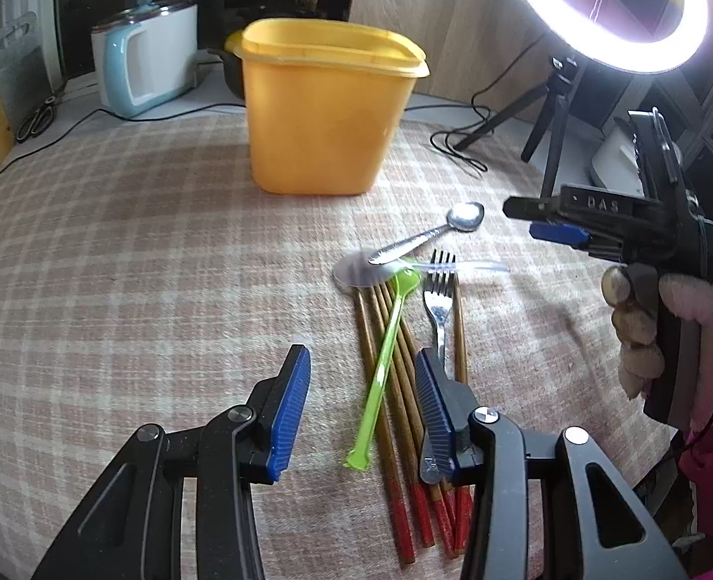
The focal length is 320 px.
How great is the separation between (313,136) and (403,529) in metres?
0.28

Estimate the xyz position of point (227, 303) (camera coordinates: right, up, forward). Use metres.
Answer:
(-0.091, -0.010, 0.209)

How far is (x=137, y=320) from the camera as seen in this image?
0.18 m

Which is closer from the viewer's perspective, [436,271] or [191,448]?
[191,448]

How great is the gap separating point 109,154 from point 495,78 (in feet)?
2.13

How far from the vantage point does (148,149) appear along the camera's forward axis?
0.28m

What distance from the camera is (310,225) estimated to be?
260mm

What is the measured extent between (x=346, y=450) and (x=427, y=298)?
13.1 centimetres

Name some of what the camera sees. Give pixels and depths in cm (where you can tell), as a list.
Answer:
- metal spoon (466, 217): 30.2 cm
- clear plastic spoon (384, 272)
- desk (103, 285): 19.0 cm
- green plastic spoon (384, 362): 19.8 cm
- metal fork (438, 305): 24.2 cm
- yellow plastic container (331, 111): 20.0 cm

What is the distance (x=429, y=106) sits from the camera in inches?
17.86

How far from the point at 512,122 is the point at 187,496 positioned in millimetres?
723

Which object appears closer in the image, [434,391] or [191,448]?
[191,448]

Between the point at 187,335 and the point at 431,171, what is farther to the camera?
the point at 431,171

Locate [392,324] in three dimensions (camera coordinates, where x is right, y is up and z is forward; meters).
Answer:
(0.025, -0.024, 0.217)

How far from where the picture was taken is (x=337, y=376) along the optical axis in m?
0.20

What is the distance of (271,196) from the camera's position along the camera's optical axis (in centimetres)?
26.9

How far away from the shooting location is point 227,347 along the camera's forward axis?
0.19 meters

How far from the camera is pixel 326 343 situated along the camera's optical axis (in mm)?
210
